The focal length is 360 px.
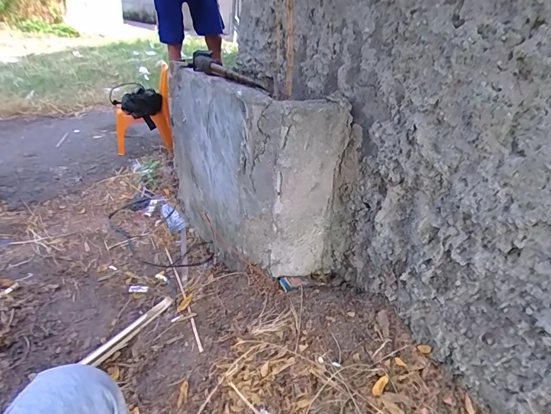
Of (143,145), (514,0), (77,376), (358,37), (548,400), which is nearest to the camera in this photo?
(77,376)

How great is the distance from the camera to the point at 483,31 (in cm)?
66.8

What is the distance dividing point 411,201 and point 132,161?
1.399m

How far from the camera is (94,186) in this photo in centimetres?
159.8

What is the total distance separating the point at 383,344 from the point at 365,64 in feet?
2.353

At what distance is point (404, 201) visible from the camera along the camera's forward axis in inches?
35.33

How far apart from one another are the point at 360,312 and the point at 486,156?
51.2 centimetres

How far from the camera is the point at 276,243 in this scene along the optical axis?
1033mm

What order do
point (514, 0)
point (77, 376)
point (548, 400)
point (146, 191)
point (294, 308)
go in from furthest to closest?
point (146, 191) → point (294, 308) → point (548, 400) → point (514, 0) → point (77, 376)

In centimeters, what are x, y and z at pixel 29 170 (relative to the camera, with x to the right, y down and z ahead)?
(-114.5, -17.2, 166.9)

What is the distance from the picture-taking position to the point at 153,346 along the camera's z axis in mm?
962

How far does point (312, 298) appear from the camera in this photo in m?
1.036

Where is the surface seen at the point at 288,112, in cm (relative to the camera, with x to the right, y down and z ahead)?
(3.2, -23.1, 88.1)

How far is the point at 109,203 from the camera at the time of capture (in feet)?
5.025

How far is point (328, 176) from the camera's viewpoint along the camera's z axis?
3.360ft

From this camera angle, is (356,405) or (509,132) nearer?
(509,132)

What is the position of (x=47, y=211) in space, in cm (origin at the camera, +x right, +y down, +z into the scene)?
(-93.3, 1.8, 146.8)

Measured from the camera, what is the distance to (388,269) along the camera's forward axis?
38.20 inches

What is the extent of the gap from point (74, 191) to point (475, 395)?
1626 millimetres

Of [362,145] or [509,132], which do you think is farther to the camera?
[362,145]

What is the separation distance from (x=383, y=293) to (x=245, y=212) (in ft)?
1.488

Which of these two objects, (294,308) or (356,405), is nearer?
(356,405)

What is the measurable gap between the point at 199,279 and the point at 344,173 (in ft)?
1.884
